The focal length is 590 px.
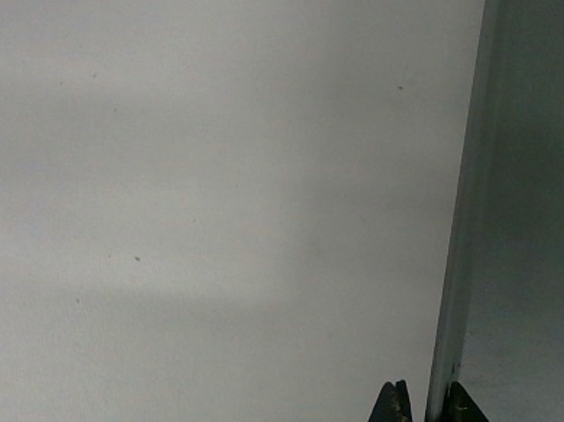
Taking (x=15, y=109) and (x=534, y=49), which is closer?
(x=534, y=49)

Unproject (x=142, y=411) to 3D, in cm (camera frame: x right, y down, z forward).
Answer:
(-3.6, 5.3, 15.4)

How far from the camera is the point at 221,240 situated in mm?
162

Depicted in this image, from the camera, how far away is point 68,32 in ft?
0.563

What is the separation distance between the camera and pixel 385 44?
0.166 meters

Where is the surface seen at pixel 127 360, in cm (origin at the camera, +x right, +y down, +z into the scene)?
(-4.0, 4.0, 15.6)

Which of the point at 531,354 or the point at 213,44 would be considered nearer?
the point at 531,354

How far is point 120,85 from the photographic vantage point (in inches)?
6.66

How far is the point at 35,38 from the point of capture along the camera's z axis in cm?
17.1

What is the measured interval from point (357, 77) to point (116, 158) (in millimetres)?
69

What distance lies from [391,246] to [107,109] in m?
0.084

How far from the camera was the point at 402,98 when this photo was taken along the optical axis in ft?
0.530

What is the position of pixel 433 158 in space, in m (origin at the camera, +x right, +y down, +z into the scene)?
(0.040, -0.014, 0.155)

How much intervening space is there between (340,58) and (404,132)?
1.11 inches

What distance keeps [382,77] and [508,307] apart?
81 millimetres

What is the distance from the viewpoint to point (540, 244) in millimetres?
106

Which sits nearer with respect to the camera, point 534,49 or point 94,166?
point 534,49

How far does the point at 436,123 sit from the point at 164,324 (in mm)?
90

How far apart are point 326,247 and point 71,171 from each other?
0.070 metres

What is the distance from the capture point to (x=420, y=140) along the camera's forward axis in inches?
6.20

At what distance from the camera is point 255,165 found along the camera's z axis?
165mm
